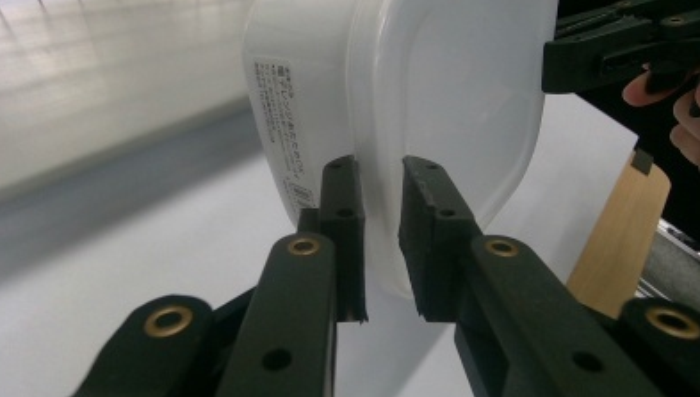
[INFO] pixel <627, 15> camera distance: 0.18 m
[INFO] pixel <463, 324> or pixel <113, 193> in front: Pixel <463, 324>
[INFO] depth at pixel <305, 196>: 0.17 m
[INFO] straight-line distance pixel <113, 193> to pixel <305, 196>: 0.13 m
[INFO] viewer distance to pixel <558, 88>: 0.17 m
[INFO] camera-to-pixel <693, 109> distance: 0.19 m
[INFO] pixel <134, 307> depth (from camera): 0.18 m
